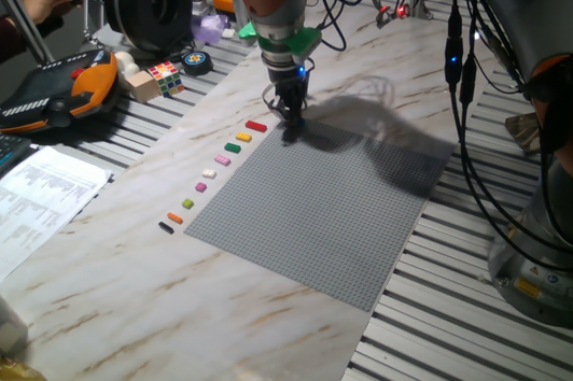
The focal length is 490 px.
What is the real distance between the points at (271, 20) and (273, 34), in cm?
3.4
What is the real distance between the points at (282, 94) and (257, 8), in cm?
20.5
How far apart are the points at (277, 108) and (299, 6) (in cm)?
21.9
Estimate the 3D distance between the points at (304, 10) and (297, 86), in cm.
18.9
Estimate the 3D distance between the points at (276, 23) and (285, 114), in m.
0.225
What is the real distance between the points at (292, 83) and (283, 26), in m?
0.141
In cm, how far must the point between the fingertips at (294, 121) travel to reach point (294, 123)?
2.3
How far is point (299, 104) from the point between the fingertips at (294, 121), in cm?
4.2
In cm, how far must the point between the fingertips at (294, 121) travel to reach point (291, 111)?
5.9
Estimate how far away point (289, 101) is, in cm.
104.7
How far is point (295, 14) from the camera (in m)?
0.869
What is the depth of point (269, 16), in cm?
85.4
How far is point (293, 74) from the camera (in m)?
0.978
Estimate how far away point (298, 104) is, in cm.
109.7
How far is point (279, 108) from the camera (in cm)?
101.3
